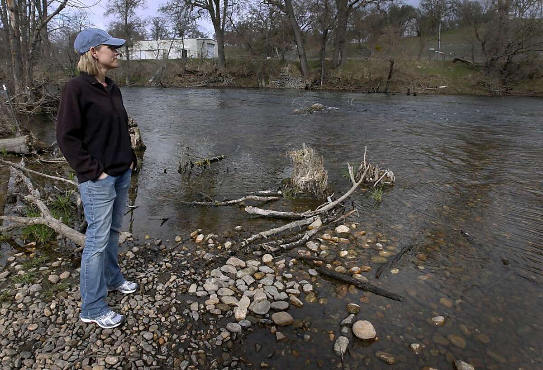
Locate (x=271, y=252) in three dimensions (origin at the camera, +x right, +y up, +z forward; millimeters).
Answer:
(3, -957, 4848)

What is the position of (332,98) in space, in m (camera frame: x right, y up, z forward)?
(4.91, 6.94, 27.45)

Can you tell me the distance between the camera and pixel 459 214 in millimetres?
6227

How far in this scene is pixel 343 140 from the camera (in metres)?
12.5

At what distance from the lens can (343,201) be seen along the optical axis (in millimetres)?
6645

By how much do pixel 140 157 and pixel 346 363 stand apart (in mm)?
8488

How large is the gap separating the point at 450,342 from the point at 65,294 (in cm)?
399

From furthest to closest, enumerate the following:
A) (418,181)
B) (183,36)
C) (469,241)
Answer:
(183,36) > (418,181) > (469,241)

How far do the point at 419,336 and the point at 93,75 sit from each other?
3.84 m

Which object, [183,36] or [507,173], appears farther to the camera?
[183,36]

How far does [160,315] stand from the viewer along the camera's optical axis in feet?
11.4

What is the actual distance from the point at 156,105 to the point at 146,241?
1903 cm

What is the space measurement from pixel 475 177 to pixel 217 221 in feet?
21.2

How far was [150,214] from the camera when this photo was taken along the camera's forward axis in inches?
244

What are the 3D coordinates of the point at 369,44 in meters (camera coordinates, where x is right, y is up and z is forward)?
(12.19, 17.40, 42.44)

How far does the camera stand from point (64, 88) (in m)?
2.73

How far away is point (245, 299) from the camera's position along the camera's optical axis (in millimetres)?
3805

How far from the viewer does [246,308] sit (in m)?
3.66

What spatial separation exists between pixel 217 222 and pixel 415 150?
26.2ft

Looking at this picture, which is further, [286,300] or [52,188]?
[52,188]

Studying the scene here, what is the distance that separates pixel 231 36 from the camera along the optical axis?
44.0 metres

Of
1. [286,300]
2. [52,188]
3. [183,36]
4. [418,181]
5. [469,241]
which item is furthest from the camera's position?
[183,36]

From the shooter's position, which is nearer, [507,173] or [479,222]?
[479,222]
